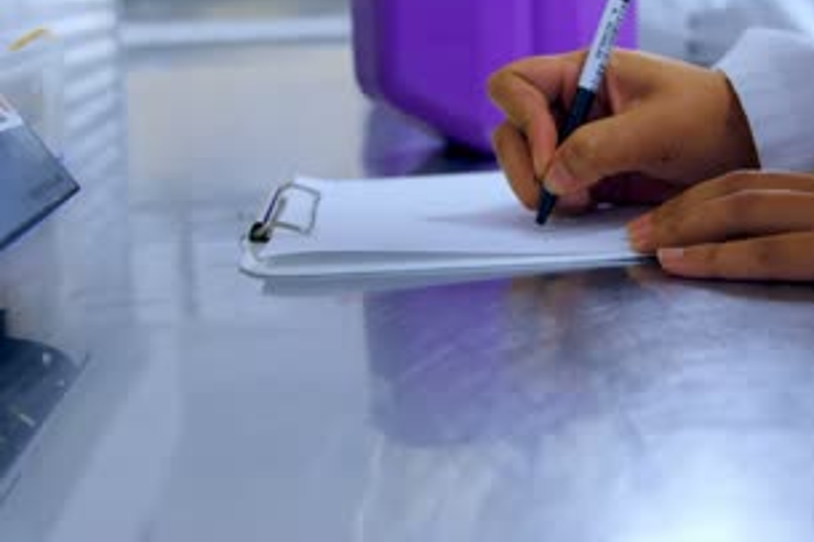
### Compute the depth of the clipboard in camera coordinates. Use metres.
approximately 1.009 m

